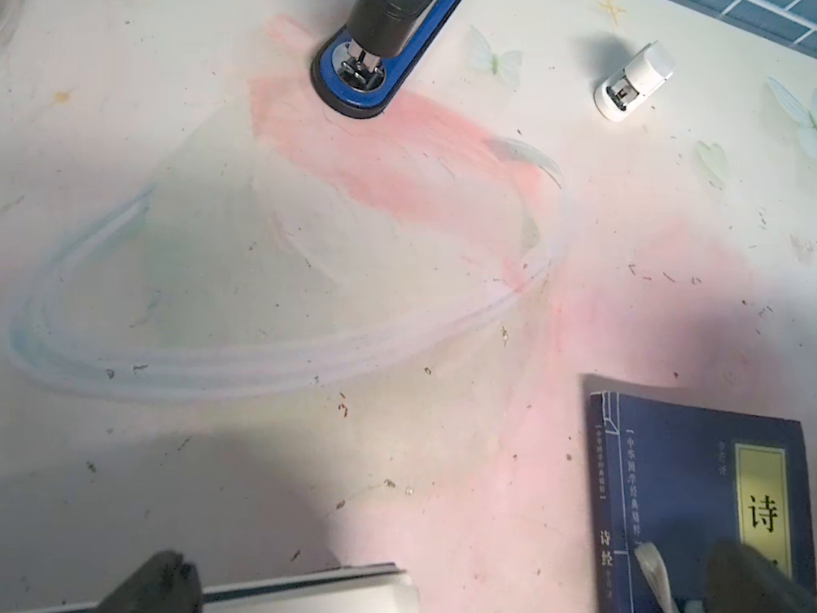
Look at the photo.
Euclidean distance, fingertips → the book at (698, 473)?
222 mm
